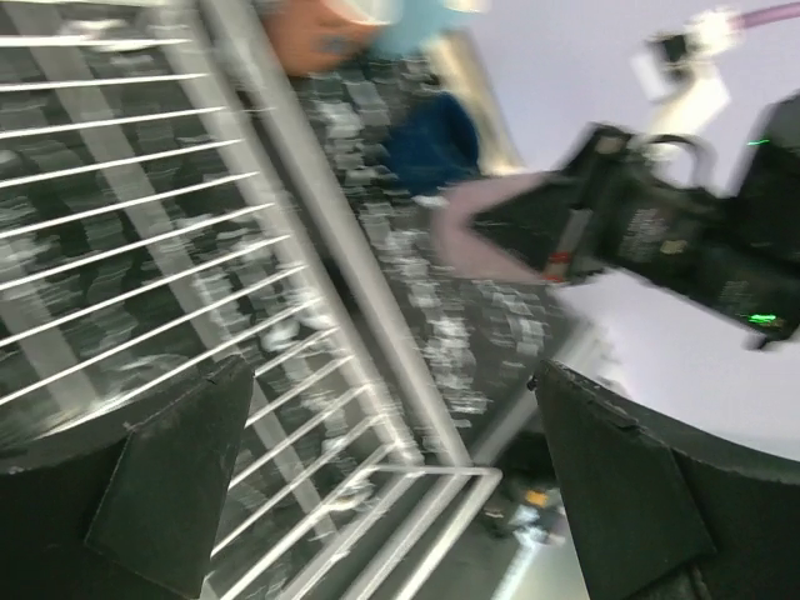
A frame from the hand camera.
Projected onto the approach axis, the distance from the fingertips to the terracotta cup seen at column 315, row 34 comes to 0.37 m.
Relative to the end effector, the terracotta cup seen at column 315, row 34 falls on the left.
